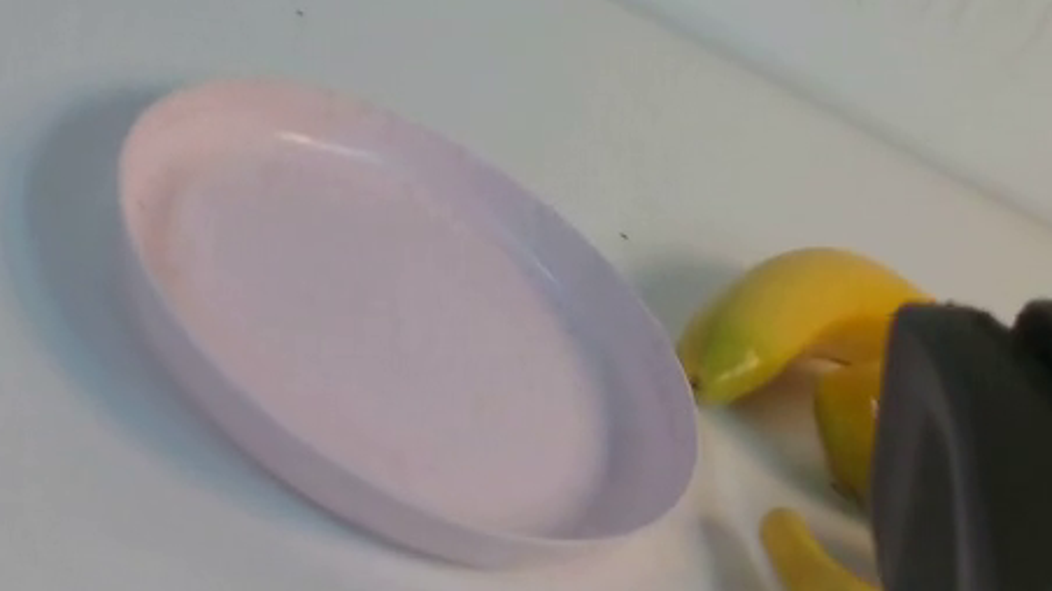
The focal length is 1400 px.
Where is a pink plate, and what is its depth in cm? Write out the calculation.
Pixel: (394, 326)
Edge pixels: (123, 147), (667, 510)
Span in the image = sqrt((667 - 123)^2 + (510 - 147)^2) = 654 px
True span: about 17.5 cm
Distance = focal length * true span / span in the image = 1400 * 17.5 / 654 = 37.5 cm
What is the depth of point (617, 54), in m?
0.72
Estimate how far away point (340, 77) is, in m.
0.53
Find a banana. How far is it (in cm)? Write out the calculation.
Pixel: (813, 301)
Edge pixels: (782, 257), (811, 355)
Span in the image = sqrt((811 - 782)^2 + (355 - 257)^2) = 102 px
True span: about 3.5 cm
Distance = focal length * true span / span in the image = 1400 * 3.5 / 102 = 48.0 cm
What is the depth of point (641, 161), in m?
0.62
